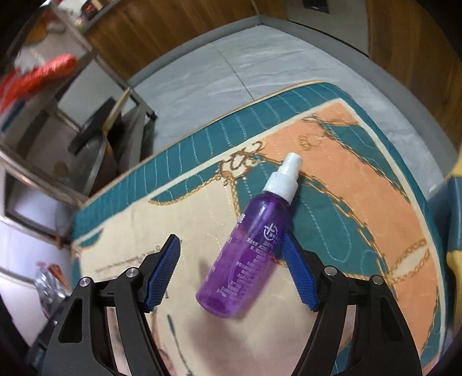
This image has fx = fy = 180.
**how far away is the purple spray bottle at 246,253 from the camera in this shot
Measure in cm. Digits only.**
10.1

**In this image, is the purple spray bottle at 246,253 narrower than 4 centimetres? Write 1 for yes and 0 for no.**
1

